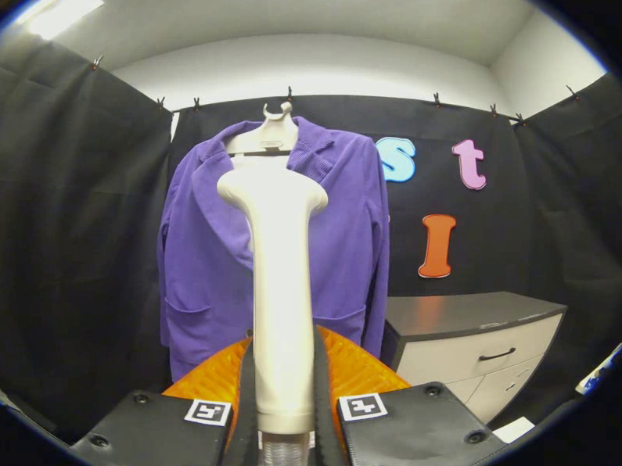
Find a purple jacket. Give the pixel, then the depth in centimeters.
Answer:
(343, 252), 42.0 centimeters

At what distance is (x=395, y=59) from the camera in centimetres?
146.9

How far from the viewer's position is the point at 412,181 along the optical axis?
105.3 centimetres

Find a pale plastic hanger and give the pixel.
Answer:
(271, 134)

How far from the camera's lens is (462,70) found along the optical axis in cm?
144.7

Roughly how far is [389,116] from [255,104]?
0.703 metres

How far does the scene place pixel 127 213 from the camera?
0.908 m

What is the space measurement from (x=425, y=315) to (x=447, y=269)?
61.5 centimetres

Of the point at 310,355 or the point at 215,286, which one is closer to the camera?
the point at 310,355

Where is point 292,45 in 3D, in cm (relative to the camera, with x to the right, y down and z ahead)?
(-10.0, -170.1, 149.6)

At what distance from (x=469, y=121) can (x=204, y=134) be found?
1.432 m

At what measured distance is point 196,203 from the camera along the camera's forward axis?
0.442 meters

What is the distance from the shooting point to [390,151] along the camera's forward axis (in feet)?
3.516

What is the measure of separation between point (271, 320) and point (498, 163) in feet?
4.581

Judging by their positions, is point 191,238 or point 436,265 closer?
point 191,238

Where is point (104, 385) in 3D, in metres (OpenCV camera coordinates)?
(-0.849, 0.759, 0.608)

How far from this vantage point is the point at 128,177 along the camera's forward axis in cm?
91.1

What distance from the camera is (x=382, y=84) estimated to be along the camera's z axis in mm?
1453

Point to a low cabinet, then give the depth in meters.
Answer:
(469, 338), 0.394 meters

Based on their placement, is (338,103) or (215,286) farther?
(338,103)
